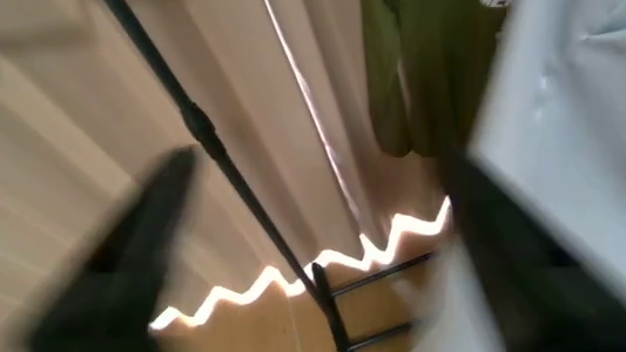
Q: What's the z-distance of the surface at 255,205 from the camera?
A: 26.9 inches
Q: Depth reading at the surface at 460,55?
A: 25.0 inches
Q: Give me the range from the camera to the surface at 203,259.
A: 43.9 inches
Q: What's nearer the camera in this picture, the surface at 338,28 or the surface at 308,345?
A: the surface at 338,28
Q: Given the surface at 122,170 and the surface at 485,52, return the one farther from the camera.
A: the surface at 122,170
